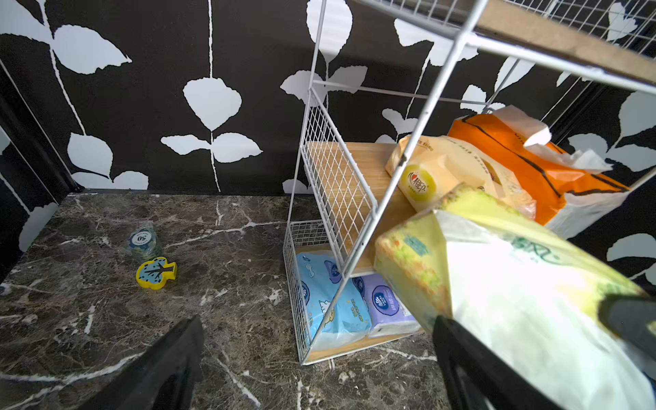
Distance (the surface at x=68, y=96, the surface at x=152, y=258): 11.5 inches
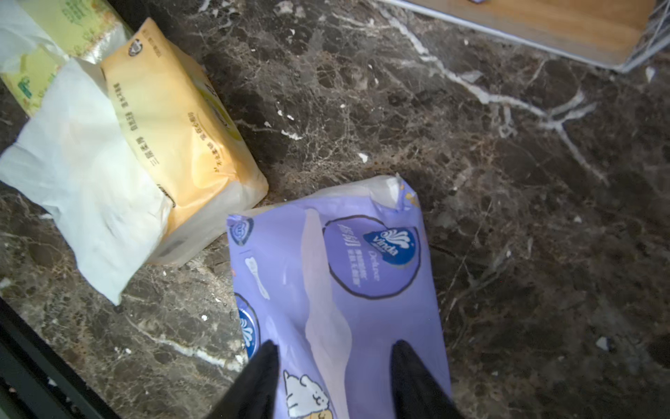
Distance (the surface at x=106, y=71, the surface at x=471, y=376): 11.5 inches
